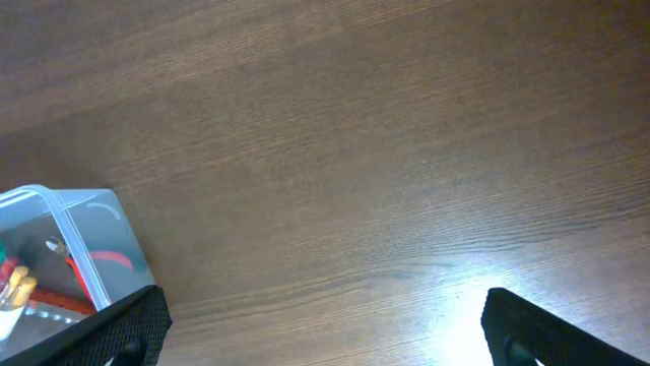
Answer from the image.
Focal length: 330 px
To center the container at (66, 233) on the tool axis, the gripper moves 21 centimetres to the left and 8 centimetres down.
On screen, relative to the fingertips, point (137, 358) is lower.
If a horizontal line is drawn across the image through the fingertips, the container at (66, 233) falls above it.
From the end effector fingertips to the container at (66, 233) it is 27 centimetres.
